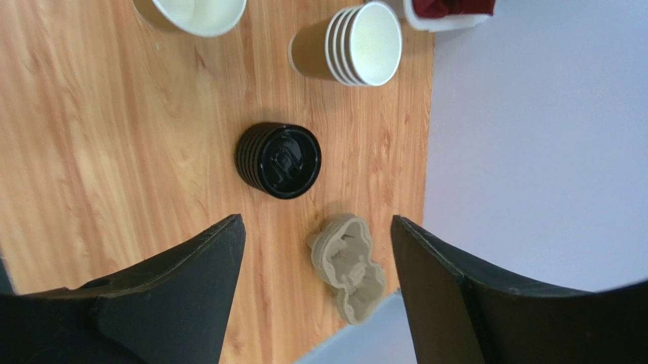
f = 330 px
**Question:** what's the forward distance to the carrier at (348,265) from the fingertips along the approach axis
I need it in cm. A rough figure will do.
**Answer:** Around 16cm forward.

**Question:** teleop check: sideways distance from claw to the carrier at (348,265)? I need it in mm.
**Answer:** I'd say 48mm right.

